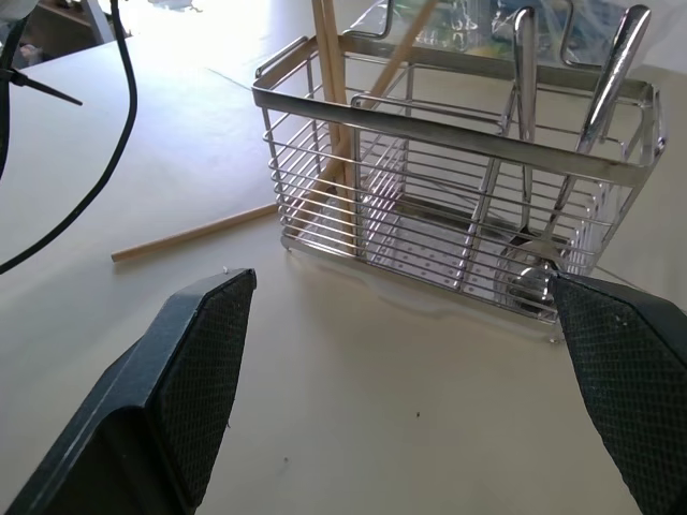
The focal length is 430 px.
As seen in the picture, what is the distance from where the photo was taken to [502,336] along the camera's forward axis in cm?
27.9

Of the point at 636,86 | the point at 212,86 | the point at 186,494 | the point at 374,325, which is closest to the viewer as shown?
the point at 186,494

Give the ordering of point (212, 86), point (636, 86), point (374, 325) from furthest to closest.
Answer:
point (212, 86), point (374, 325), point (636, 86)

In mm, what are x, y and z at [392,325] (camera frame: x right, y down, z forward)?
(37, 47, 290)

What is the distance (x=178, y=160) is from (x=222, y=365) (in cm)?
40.5

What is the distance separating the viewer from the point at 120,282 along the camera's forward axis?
327 mm

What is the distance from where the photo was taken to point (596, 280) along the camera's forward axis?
0.294 ft

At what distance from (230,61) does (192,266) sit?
1.313 feet

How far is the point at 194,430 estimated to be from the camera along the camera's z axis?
67 mm

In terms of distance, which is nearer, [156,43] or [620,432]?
[620,432]

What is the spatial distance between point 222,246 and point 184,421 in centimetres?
29.9

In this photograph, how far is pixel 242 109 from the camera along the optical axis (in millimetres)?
510

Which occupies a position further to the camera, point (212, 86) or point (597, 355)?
point (212, 86)

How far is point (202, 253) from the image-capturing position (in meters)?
0.35

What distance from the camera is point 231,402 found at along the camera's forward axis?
0.08 m

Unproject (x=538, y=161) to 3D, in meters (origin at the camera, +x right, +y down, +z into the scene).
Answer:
(0.090, -0.043, 0.189)

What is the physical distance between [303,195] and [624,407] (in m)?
0.29

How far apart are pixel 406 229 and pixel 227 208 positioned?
167 mm

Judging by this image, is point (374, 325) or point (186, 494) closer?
point (186, 494)

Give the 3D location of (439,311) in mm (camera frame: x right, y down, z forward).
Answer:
(71, 38, 296)

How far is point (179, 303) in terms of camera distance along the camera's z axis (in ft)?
0.24

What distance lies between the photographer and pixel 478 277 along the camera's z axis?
29.4 cm

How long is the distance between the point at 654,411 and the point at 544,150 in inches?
5.71
